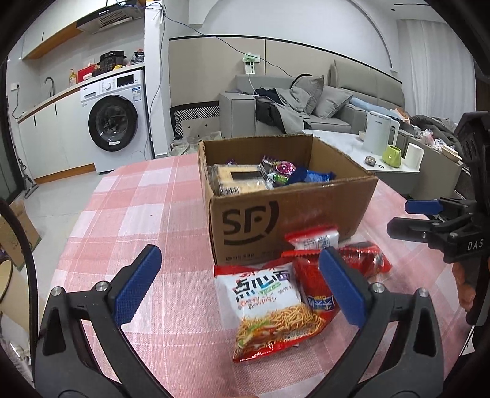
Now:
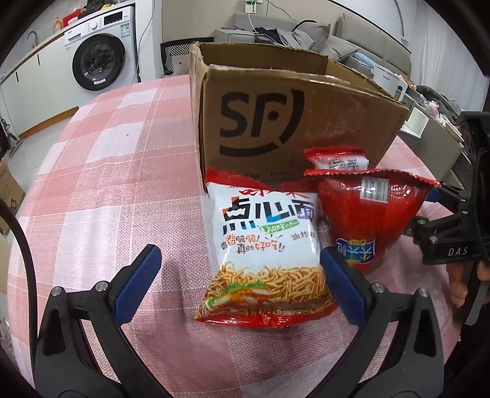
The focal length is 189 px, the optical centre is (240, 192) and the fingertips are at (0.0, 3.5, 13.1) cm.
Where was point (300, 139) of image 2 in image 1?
[282, 226]
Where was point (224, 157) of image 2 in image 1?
[228, 246]
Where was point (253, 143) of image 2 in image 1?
[247, 236]
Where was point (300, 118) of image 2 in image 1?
[277, 217]
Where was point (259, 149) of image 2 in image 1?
[251, 239]
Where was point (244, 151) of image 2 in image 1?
[241, 241]
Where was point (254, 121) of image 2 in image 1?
[245, 224]
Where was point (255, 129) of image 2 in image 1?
[246, 228]
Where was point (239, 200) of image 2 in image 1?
[241, 281]
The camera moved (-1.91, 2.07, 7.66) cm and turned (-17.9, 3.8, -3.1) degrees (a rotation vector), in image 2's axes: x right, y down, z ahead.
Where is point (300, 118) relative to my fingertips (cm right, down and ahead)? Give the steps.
Same point in image 1: (277, 217)
Lens distortion: too large to triangulate
Depth: about 12.1 cm
Right of the camera: about 4.2 cm
Down from the camera: about -5.2 cm
From the fingertips = (right, down, depth) - fingertips = (4.2, -5.2, 12.1) - (0.0, 3.5, 13.1) = (4.2, -8.7, -1.0) cm
Between the fingers? no
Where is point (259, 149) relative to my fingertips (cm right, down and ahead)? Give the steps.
Same point in image 1: (251, 239)
Lens distortion: too large to triangulate
Depth: about 14.0 cm
Right of the camera = (x - centre x) * depth / focal length = (259 - 240) * 14.0 / 189 = 1.4 cm
Down from the camera = (y - centre y) * depth / focal length = (149 - 192) * 14.0 / 189 = -3.2 cm
From the fingertips = (right, down, depth) - fingertips = (1.4, -3.2, 14.0) - (0.0, 3.5, 13.1) = (1.4, -6.7, 0.9) cm
Between the fingers? no
